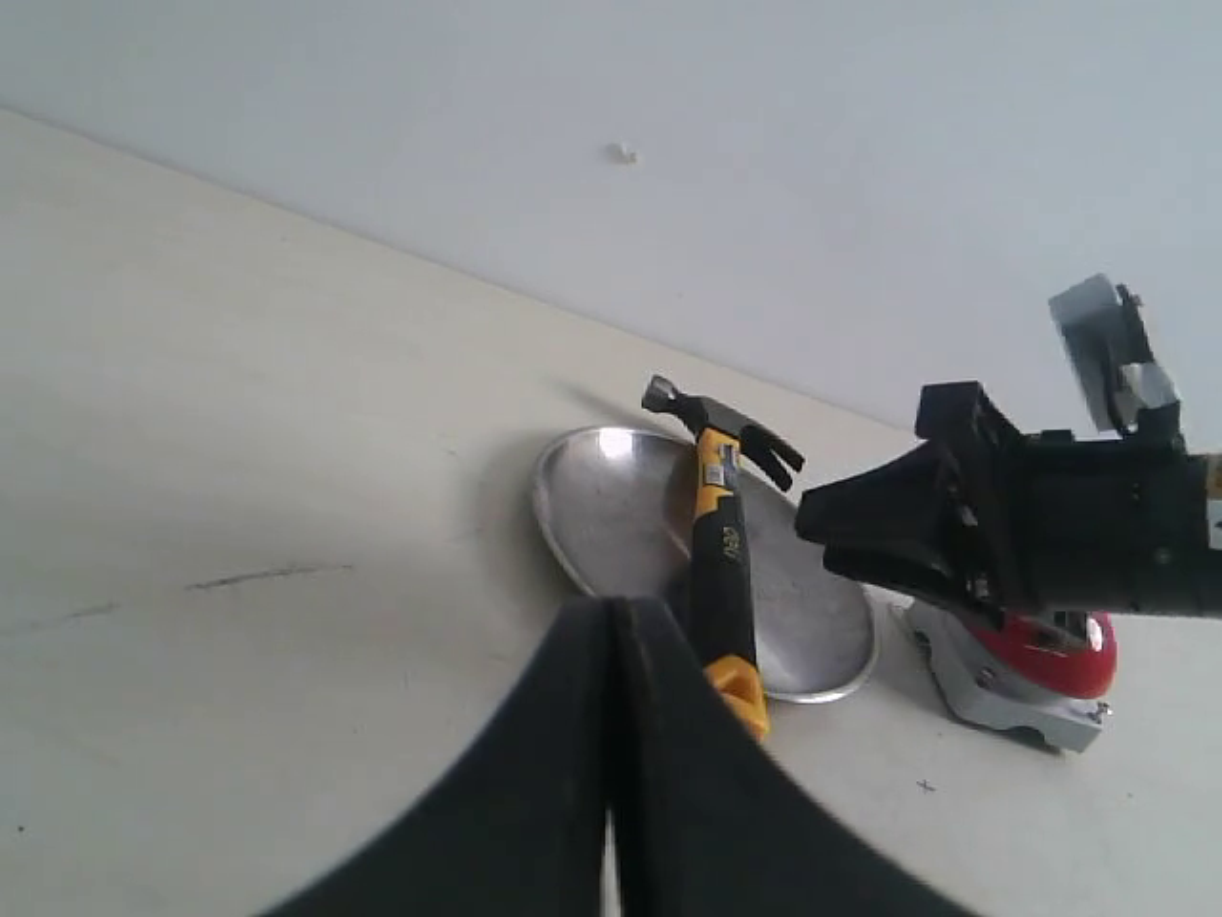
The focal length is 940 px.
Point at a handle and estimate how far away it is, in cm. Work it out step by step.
Position in the image: (718, 616)
Edges: (690, 587), (749, 581)
Size in the image = sqrt((749 - 690)^2 + (587 - 581)^2) = 59 px
Real size: about 2.6 cm
Depth = focal length * real size / size in the image = 940 * 2.6 / 59 = 41.4 cm
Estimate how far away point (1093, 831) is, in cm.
45.9
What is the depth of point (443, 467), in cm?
47.5
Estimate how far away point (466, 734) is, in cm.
34.5
